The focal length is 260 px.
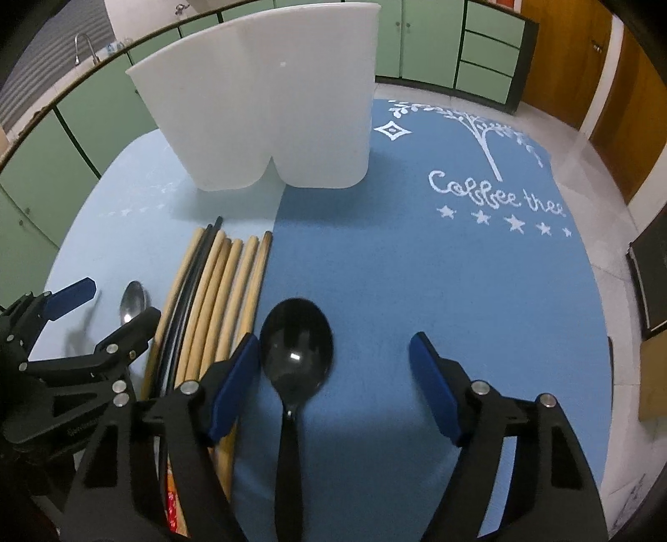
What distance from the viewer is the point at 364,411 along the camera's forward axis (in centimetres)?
10.6

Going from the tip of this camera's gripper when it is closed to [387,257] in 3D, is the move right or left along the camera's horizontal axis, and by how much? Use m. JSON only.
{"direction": "right", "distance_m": 0.029}

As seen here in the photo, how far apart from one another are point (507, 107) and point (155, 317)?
2.00m

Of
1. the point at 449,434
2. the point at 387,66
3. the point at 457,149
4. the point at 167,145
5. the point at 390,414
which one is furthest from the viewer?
the point at 387,66

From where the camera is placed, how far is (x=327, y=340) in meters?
0.11

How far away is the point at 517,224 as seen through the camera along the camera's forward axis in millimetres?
148

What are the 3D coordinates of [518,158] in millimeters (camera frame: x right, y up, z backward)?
(182, 113, -185)

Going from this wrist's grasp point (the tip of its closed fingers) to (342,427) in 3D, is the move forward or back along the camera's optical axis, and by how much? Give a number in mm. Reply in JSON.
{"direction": "back", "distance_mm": 26}

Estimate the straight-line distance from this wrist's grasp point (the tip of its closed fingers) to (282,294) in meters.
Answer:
0.04

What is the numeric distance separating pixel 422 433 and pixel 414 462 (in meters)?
0.01

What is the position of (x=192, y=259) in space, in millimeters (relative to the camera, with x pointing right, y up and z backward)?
(-93, 9, -151)

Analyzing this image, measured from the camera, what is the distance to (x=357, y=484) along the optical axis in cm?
8.8

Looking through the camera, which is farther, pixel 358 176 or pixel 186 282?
pixel 358 176

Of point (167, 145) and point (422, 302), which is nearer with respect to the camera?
point (422, 302)

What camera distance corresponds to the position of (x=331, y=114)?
4.65 inches

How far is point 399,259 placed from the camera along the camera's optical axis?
0.465 ft

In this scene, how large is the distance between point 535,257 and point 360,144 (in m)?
0.14

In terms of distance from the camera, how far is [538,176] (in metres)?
0.17

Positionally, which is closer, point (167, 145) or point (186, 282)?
point (186, 282)

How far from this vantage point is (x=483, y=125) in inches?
8.27

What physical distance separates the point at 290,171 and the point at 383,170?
6.8 cm

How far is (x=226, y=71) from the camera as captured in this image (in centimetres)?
9.5

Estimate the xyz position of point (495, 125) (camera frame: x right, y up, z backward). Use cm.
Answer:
(18.3, 16.7, -21.2)

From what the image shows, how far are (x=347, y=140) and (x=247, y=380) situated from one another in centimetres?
13.7

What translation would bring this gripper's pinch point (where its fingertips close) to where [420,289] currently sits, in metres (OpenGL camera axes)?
(0.045, 0.028, -0.003)

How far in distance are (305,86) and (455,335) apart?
0.484 ft

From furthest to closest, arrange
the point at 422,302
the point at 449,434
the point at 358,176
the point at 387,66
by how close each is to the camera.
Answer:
the point at 387,66 > the point at 358,176 > the point at 422,302 > the point at 449,434
